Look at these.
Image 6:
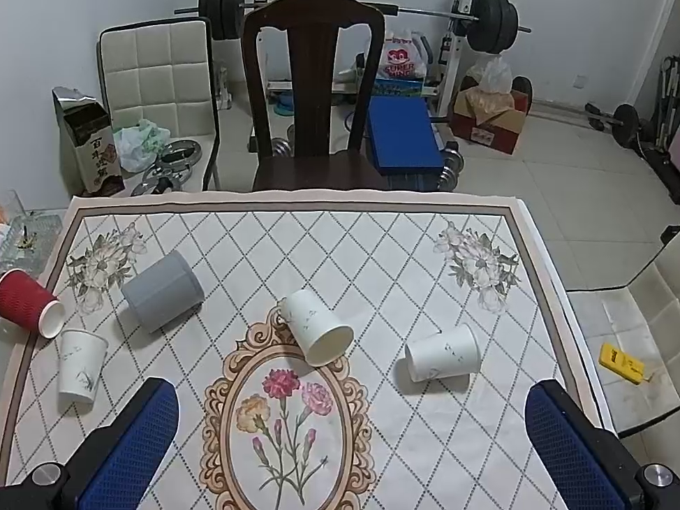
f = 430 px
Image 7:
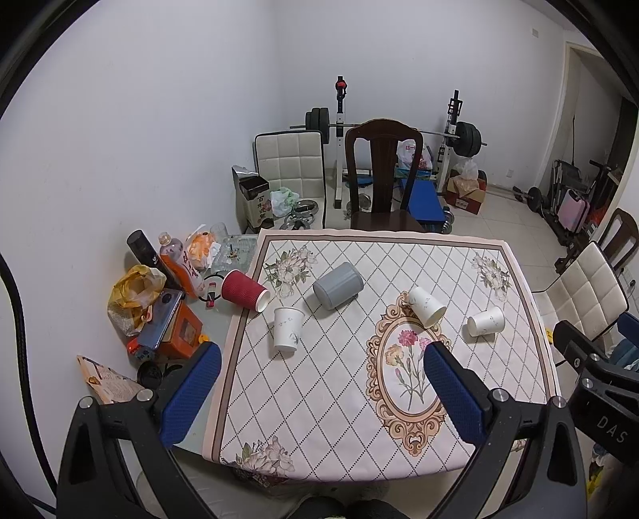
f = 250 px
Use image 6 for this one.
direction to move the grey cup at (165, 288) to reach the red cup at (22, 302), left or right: left
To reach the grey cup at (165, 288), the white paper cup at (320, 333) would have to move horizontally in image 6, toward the left.
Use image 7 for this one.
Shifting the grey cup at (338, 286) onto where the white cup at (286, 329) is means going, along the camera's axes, 113 mm to the left, 93 mm down and 50 mm back.
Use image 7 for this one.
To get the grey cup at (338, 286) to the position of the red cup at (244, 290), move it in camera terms 227 mm to the left, 14 mm down and 11 mm forward.
